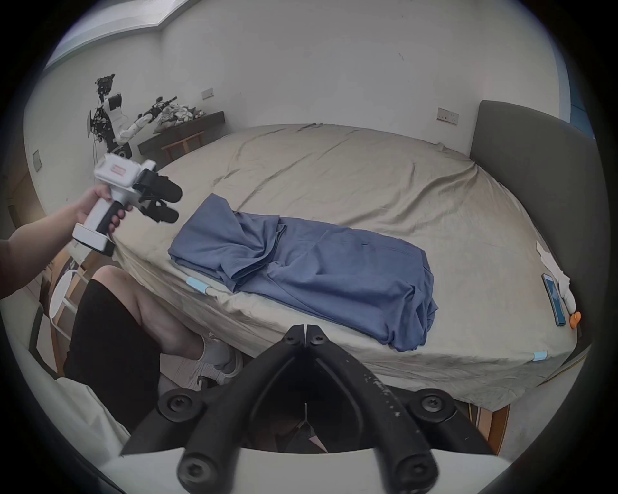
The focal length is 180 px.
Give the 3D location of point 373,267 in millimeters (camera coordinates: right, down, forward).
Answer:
(89, 27, 243)

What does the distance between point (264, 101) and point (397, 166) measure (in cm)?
136.7

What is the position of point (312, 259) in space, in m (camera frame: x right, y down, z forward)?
(0.004, 0.016, 0.254)

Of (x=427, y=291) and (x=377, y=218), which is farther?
(x=377, y=218)

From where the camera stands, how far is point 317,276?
223mm

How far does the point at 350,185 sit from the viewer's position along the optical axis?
475mm

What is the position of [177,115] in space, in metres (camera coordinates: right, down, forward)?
(-1.225, -1.234, 1.109)

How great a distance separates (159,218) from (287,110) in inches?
57.54

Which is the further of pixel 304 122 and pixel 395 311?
pixel 304 122

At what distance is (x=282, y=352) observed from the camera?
0.250 feet

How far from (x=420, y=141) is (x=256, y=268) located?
139.3cm

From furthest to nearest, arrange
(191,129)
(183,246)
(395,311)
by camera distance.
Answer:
(191,129) > (183,246) > (395,311)

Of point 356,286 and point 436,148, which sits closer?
point 356,286

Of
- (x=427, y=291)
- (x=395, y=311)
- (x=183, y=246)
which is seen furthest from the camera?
(x=183, y=246)

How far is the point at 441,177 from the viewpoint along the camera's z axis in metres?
0.53

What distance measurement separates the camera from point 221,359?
0.55m

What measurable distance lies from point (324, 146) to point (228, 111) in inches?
54.19

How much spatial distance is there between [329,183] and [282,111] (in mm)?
1286

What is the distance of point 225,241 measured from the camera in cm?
28.6

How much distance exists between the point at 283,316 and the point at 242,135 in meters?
1.38

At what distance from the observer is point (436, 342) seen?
184 millimetres

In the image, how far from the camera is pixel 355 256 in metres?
0.26

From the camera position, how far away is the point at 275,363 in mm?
68
